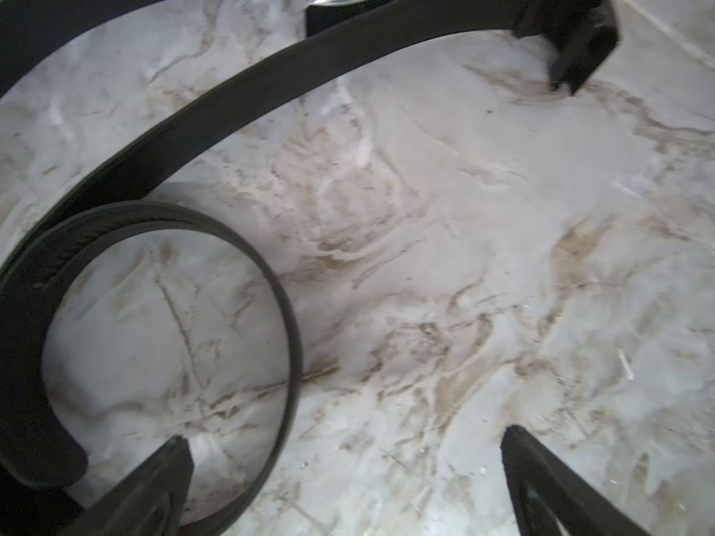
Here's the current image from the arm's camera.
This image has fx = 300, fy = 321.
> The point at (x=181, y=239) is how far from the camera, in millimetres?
187 mm.
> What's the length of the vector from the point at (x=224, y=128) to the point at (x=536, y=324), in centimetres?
23.4 cm.
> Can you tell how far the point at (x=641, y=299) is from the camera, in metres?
0.207 m.
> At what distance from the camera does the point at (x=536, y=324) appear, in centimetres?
19.6 cm.
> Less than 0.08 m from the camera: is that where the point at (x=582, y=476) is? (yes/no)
No.
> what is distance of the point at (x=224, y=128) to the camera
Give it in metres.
0.199 m.
